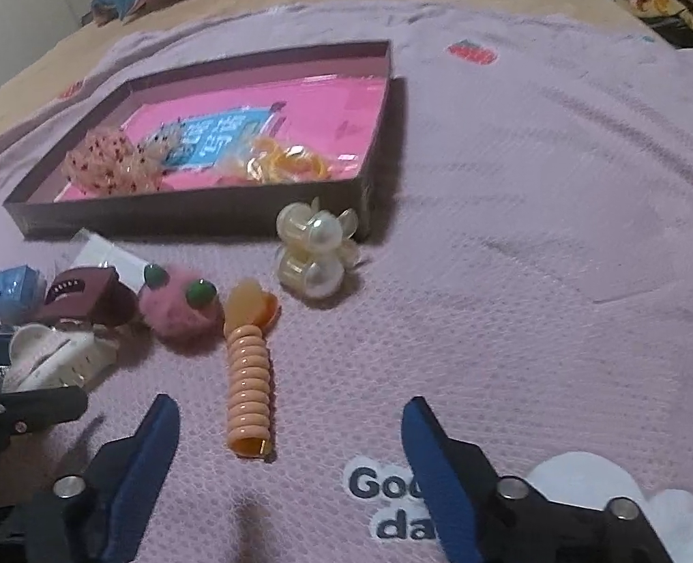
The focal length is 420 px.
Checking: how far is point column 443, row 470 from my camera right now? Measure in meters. ~0.087m
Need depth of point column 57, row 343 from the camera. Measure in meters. ~0.175m
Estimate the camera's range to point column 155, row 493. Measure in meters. ~0.083m
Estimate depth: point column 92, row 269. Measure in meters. ~0.188m
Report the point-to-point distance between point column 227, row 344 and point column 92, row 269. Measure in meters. ~0.085m
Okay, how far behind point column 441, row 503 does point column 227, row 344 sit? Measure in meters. ~0.099m
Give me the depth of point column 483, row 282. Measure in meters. ~0.193m
